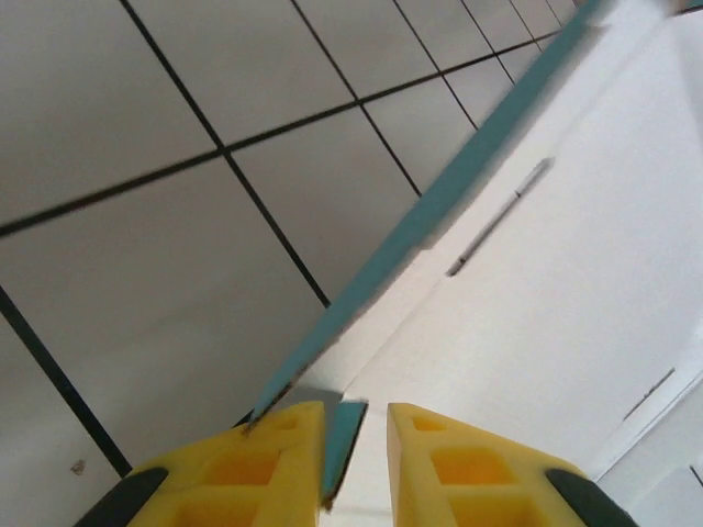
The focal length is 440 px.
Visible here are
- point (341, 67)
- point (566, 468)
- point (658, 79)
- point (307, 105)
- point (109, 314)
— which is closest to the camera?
point (566, 468)

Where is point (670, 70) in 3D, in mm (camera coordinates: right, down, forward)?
(87, -53, 116)

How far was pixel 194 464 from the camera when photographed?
6.5 centimetres

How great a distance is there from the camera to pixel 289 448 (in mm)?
71

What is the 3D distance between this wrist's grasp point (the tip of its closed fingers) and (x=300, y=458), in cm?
2.8

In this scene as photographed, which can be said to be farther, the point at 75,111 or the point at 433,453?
the point at 75,111

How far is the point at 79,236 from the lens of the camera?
151mm

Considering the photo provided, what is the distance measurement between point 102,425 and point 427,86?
27.9 cm

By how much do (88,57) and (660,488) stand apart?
425mm

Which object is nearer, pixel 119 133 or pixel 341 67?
pixel 119 133

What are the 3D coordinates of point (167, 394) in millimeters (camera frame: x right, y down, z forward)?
(-63, 45, 151)

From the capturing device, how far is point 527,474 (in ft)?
0.203

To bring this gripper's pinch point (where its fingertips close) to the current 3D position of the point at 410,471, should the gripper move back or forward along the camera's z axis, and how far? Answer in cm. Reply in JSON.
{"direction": "back", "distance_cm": 3.0}

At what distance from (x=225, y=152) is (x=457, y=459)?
0.167 metres

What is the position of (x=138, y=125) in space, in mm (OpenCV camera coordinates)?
(-86, -57, 176)

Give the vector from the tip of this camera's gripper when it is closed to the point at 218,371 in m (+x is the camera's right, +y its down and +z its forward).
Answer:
(-0.051, 0.005, 0.069)

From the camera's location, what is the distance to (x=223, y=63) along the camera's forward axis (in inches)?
8.30

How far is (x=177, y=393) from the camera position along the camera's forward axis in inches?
6.00

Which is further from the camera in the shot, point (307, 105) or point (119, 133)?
point (307, 105)

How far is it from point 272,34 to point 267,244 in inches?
4.93

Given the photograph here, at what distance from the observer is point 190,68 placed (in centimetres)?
19.9

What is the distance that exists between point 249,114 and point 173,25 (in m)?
0.053

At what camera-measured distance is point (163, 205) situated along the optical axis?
0.562ft

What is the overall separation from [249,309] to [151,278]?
0.039 meters

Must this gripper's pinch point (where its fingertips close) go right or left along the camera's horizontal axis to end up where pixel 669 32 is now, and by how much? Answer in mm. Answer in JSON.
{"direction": "right", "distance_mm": 79}

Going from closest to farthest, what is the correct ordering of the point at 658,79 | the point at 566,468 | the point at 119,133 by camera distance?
the point at 566,468 → the point at 658,79 → the point at 119,133

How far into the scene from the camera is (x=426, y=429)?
78 millimetres
